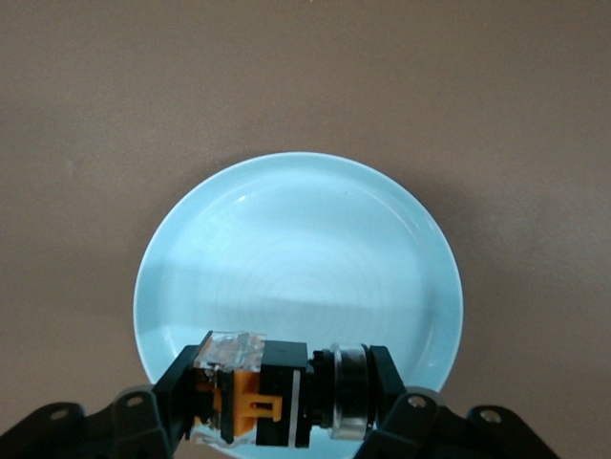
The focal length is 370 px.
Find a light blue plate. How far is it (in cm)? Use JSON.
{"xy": [306, 248], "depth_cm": 21.5}
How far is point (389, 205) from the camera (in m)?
0.208
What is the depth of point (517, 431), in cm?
9.7
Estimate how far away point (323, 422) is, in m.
0.132
